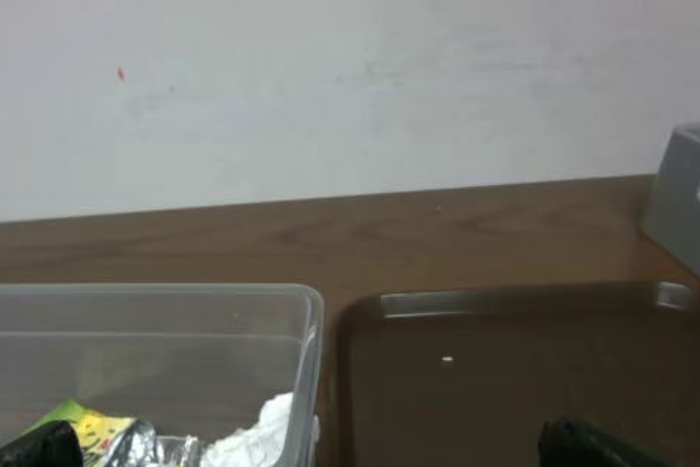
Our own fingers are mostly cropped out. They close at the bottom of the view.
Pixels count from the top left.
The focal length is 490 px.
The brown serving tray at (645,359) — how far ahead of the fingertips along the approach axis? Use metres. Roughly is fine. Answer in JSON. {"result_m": 0.20}
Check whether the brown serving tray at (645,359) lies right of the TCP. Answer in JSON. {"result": true}
